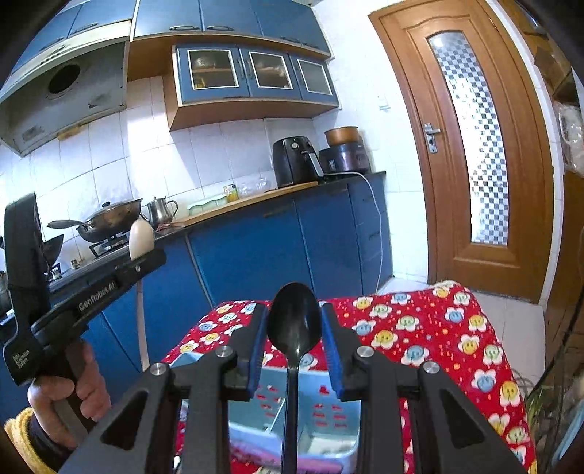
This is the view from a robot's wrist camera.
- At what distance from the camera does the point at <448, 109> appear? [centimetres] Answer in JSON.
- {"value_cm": 81.3}
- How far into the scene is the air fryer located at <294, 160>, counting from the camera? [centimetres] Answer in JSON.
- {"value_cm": 112.6}
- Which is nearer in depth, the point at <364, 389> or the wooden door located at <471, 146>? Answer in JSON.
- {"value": "point at <364, 389>"}
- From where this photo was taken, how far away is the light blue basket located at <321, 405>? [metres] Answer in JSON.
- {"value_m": 0.172}
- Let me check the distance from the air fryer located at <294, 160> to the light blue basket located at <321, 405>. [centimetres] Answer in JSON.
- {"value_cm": 114.6}
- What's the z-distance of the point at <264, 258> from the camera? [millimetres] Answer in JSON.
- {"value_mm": 866}
